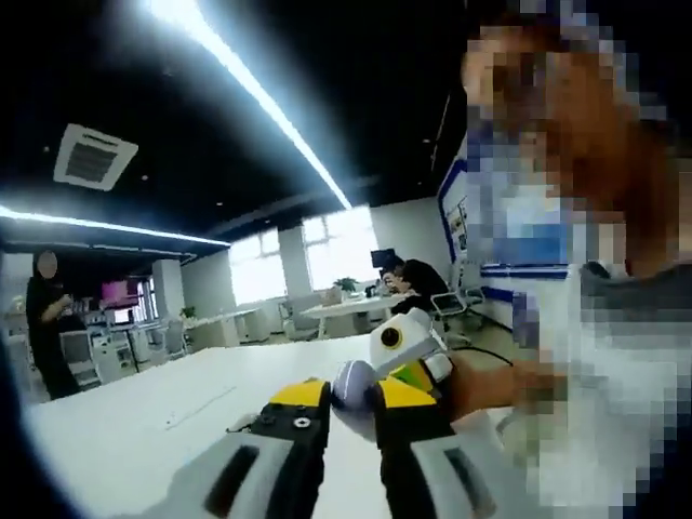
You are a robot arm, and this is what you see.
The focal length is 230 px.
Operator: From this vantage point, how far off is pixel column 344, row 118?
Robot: Around 88.4 inches.
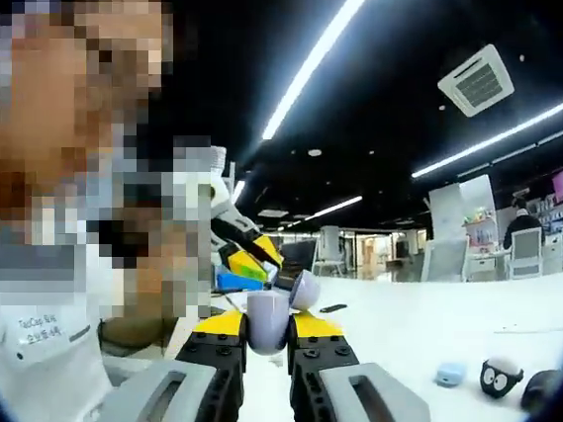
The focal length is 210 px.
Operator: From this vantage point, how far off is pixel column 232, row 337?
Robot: Around 3.0 inches.
